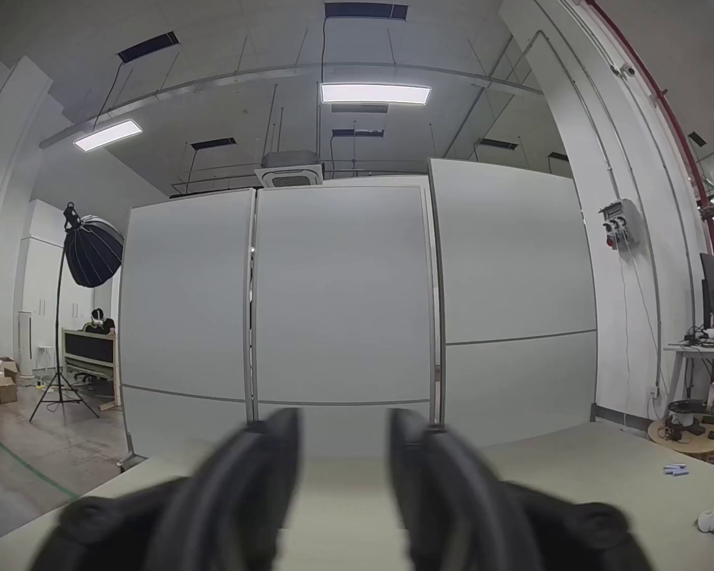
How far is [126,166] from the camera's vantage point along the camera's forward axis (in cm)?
610.1

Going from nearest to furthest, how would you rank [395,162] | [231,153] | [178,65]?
[178,65]
[231,153]
[395,162]

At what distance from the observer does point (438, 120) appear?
595.8 centimetres

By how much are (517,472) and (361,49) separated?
217.20 inches

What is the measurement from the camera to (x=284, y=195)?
1.602m

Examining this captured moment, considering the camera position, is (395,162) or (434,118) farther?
(395,162)

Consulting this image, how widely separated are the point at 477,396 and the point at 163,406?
1847 mm

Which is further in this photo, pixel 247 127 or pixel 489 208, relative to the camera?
pixel 247 127

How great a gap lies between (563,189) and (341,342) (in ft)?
6.115

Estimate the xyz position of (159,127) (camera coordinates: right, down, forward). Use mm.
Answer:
(-4574, -3739, 5086)

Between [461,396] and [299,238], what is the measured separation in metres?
1.253

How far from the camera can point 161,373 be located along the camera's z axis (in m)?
1.434

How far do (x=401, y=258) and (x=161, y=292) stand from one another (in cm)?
144.0

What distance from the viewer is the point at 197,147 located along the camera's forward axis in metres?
6.139

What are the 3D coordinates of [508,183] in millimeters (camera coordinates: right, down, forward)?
(989, -660, 1650)

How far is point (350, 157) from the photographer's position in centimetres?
743.3

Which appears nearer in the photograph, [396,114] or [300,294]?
[300,294]

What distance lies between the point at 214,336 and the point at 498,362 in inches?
63.20

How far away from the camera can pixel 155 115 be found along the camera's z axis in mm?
4678

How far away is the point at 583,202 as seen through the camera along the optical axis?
2242 millimetres

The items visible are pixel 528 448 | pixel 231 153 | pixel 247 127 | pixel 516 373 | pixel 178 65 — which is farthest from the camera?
pixel 231 153

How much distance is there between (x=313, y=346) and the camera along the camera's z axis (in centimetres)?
149.0

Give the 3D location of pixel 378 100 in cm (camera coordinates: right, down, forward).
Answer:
(26.6, -213.6, 290.0)
